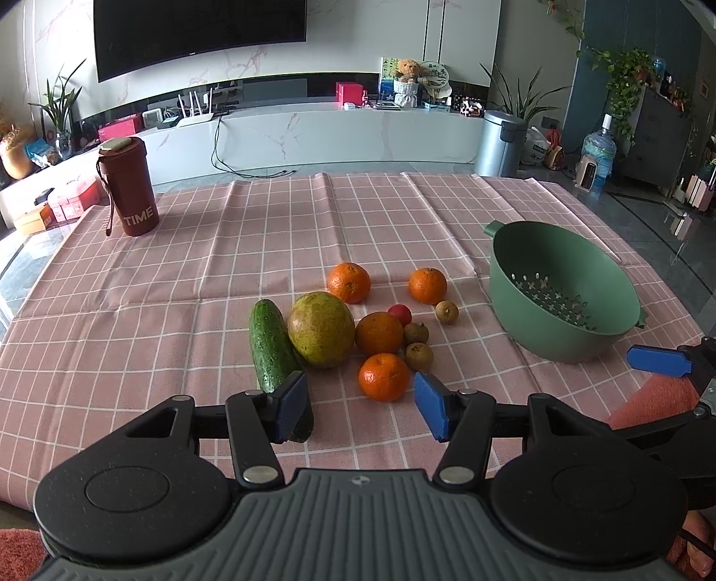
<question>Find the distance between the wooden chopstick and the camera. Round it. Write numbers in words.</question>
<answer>Can't see any wooden chopstick</answer>
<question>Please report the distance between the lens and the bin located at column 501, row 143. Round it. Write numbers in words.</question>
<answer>One hundred forty-seven centimetres</answer>
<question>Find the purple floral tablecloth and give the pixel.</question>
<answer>Not visible</answer>
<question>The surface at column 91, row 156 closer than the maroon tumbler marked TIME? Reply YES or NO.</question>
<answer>NO</answer>
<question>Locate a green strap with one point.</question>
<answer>No green strap in view</answer>
